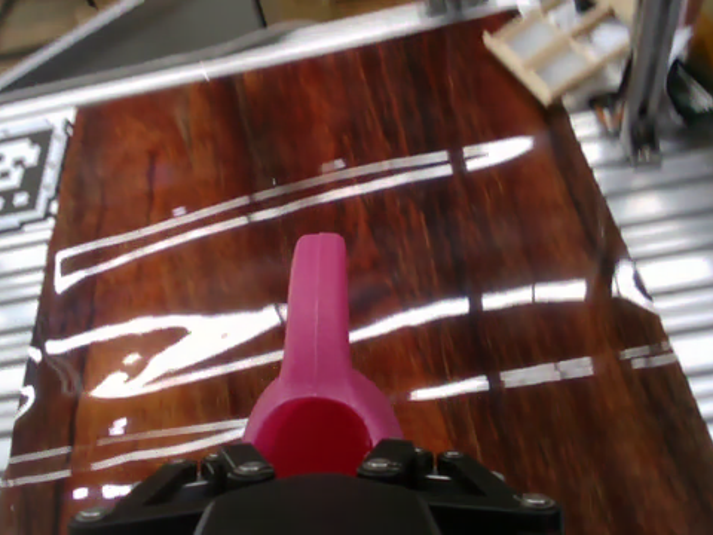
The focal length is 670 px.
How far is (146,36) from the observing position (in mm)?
1167

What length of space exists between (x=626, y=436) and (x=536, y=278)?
6.26 inches

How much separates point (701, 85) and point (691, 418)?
1.149ft

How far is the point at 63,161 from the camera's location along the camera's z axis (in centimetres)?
85.1

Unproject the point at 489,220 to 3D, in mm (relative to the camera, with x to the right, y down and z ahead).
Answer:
(133, -47, 680)

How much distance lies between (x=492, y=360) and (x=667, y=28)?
1.058 feet

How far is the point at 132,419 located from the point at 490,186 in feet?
1.393

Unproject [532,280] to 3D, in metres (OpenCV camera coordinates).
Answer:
(0.164, 0.012, 0.634)

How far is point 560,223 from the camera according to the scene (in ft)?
2.181

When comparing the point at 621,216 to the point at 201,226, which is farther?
the point at 201,226

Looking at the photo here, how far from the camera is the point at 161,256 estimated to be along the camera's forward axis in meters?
0.730

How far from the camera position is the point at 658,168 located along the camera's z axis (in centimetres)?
68.1

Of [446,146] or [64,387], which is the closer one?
[64,387]

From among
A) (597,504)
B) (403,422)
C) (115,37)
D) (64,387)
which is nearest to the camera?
(597,504)

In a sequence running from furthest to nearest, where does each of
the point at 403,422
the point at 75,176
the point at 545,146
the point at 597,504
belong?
1. the point at 75,176
2. the point at 545,146
3. the point at 403,422
4. the point at 597,504

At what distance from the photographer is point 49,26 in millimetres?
2802

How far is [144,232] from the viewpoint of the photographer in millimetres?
755

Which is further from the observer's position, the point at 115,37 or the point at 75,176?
the point at 115,37

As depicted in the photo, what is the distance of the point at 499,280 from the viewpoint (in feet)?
2.100

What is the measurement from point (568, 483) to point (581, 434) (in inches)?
1.64

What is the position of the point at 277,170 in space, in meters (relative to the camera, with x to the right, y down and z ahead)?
(-0.092, -0.113, 0.775)

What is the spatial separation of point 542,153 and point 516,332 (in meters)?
0.216

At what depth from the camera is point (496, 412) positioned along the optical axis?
1.866 feet
